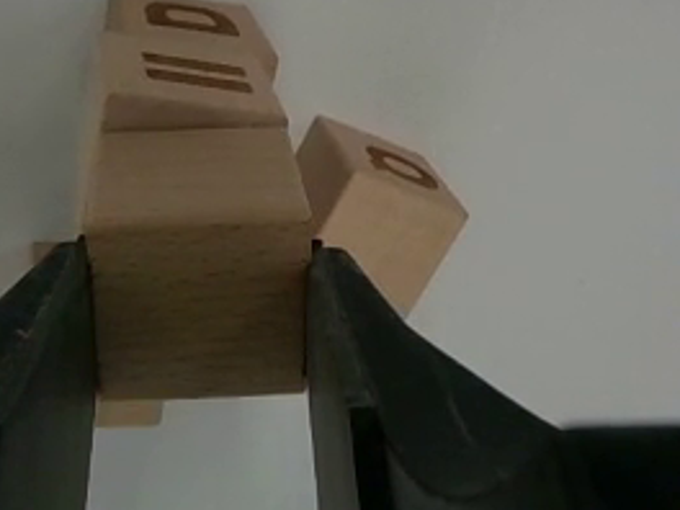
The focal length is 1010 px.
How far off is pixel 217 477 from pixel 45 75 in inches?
4.89

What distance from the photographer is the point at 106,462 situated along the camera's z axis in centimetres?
26.4

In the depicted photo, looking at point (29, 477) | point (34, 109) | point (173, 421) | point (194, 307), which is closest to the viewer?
point (29, 477)

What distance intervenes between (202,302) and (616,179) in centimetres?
15.1

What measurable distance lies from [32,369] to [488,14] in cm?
15.7

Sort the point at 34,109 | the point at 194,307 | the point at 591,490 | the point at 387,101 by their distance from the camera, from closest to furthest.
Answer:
1. the point at 591,490
2. the point at 194,307
3. the point at 34,109
4. the point at 387,101

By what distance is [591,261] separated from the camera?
27.2 cm

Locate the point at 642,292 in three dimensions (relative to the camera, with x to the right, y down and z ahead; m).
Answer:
(0.081, 0.009, 0.283)

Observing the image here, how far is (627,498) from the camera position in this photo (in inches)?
1.45

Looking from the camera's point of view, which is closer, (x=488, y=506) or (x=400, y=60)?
(x=488, y=506)

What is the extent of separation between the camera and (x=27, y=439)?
0.095 m

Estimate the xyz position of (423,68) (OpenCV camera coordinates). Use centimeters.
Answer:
(1.9, -4.3, 22.8)

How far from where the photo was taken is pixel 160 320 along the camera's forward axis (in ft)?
0.463

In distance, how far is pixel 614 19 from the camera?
0.772 feet

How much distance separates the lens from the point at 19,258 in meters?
0.226

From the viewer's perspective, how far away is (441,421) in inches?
3.35

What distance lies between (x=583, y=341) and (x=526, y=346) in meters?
0.017

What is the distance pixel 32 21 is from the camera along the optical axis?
19.7 centimetres

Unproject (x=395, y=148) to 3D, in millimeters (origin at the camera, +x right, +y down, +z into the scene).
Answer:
(12, -25, 234)

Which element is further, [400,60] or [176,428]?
[176,428]

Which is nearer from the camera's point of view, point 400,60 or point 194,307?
point 194,307

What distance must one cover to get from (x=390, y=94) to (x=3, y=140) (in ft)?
0.284

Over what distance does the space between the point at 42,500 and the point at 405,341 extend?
0.132 feet
